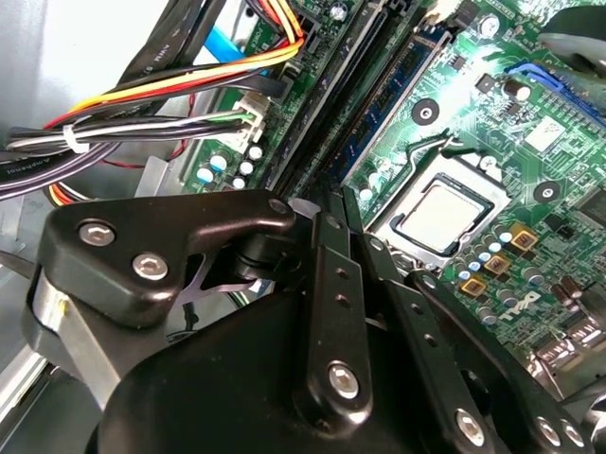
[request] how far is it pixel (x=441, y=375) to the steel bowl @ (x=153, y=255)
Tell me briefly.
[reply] I don't see a steel bowl.
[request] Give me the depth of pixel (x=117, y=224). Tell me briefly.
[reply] Around 3.1 inches.
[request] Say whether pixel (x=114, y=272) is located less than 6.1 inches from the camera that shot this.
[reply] yes
